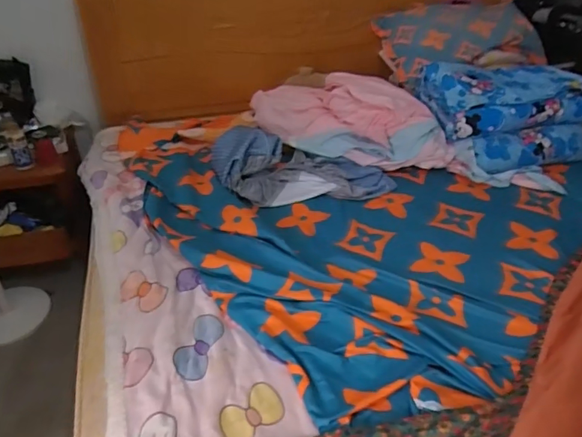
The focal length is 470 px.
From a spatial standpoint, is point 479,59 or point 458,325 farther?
point 479,59

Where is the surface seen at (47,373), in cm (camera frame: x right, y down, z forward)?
(-80.9, 51.3, 155.9)

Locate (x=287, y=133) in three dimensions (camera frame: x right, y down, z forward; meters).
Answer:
(-0.013, -0.315, 1.738)

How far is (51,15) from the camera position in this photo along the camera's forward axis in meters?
1.913

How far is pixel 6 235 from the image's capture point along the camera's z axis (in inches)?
74.09

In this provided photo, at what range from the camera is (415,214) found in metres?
1.541

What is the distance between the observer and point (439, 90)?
175.4 cm

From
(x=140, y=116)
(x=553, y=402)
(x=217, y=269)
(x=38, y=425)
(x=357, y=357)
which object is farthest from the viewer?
(x=140, y=116)

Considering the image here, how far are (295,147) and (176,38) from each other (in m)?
0.718

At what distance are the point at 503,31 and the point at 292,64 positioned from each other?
36.25 inches

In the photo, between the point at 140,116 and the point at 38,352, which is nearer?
the point at 38,352

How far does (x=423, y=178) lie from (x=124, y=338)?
3.805 feet

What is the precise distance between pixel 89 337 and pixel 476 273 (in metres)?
1.023

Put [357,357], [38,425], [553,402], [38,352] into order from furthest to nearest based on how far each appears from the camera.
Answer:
1. [38,352]
2. [38,425]
3. [357,357]
4. [553,402]

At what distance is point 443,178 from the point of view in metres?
1.709

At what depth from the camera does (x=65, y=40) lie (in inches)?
77.67

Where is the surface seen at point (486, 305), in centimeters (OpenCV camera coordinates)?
(50.3, 22.3, 120.7)

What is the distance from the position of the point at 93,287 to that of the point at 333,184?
81.6 centimetres

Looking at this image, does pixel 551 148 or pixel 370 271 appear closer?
pixel 370 271

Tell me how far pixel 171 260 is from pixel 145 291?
139mm

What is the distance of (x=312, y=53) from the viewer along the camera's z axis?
199.9 centimetres

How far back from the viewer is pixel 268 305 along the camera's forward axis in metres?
1.172

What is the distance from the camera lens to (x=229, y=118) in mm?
1876
